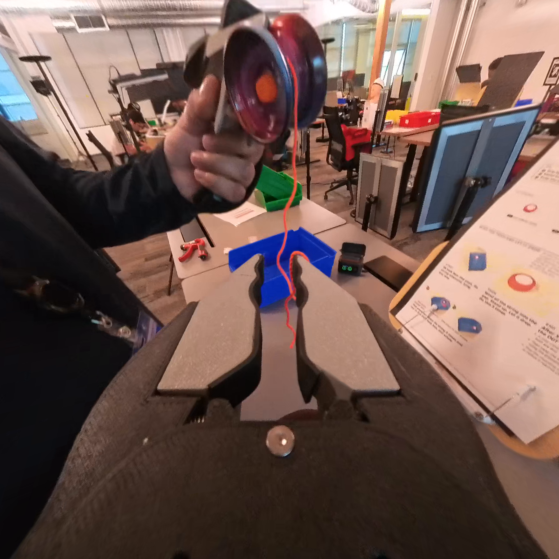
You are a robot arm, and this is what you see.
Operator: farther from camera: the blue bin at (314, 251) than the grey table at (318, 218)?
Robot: No.
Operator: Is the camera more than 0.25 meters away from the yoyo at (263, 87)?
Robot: No.
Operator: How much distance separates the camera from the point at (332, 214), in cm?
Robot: Around 113.6 centimeters.
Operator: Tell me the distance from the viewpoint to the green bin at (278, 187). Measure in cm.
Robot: Around 118.6 centimeters.
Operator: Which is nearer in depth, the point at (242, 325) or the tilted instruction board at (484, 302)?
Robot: The point at (242, 325).
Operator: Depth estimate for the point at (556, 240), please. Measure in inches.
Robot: Around 14.6 inches.
